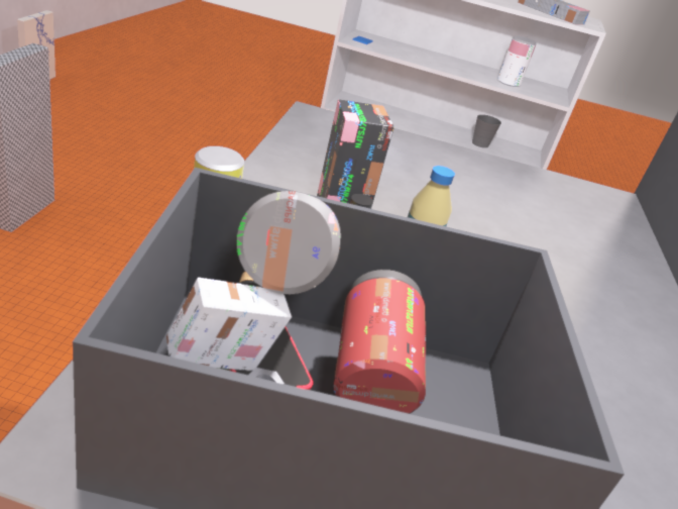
[request] Length of the straight line joining the spot at pixel (x=481, y=313) and the box located at (x=227, y=324)? Roughly is fine.
[reply] around 36 cm
[request] Camera distance of the box located at (x=227, y=324)? Roughly is fine.
[reply] around 50 cm
[request] does the camera sit more than 140 cm from the spot at pixel (x=481, y=313)
[reply] no
[request] What's the spatial distance between the spot at pixel (x=574, y=451) and the jar located at (x=289, y=241)? Roughly is fine.
[reply] around 28 cm
[request] The jar located at (x=289, y=241) is how far from the camera? Roughly is fine.
[reply] around 51 cm
[request] Say the depth of the spot at pixel (x=187, y=370). Roughly is fine.
[reply] around 44 cm
[request] Depth check: which is nearer the camera, the spot at pixel (x=574, y=451) or the spot at pixel (x=20, y=210)?
[reply] the spot at pixel (x=574, y=451)
[request] Depth reading at the spot at pixel (x=204, y=288)? Roughly is fine.
[reply] around 49 cm
